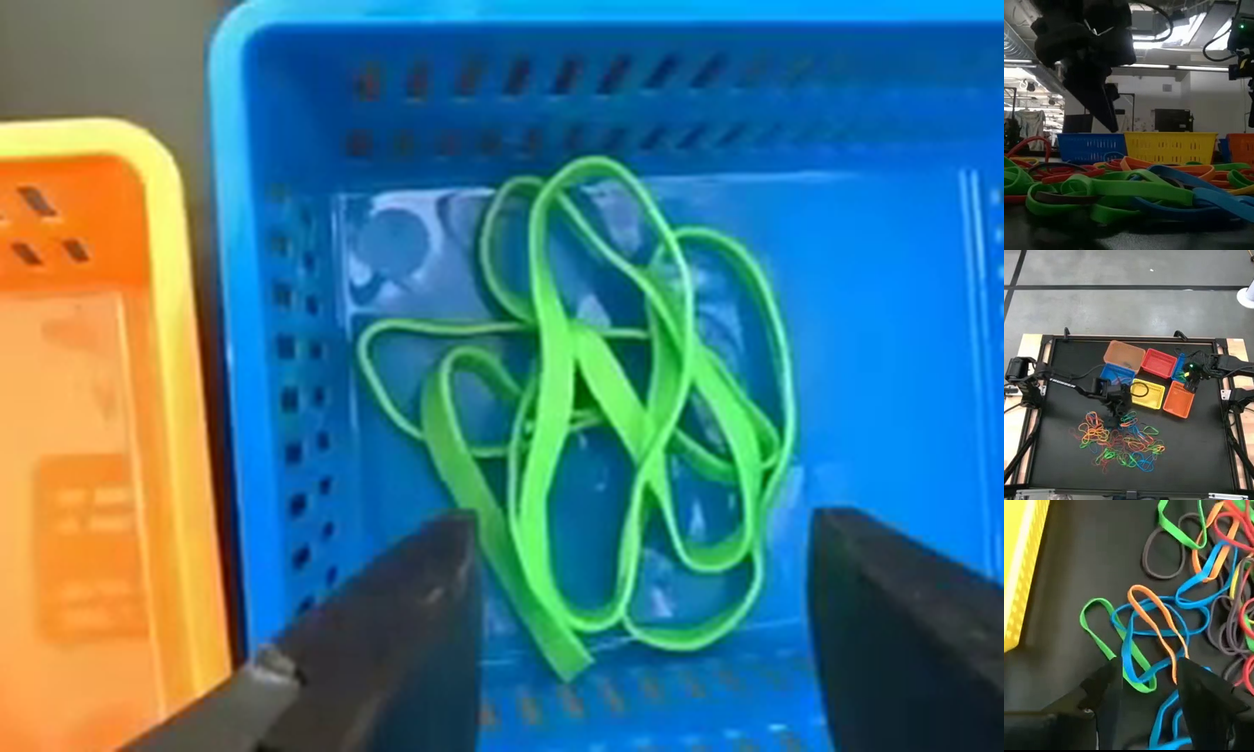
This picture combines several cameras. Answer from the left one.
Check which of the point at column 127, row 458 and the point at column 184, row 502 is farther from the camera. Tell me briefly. The farther one is the point at column 127, row 458.
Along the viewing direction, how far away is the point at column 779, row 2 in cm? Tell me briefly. The depth is 14.5 cm.
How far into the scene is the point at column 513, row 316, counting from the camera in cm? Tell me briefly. It's 19.0 cm away.
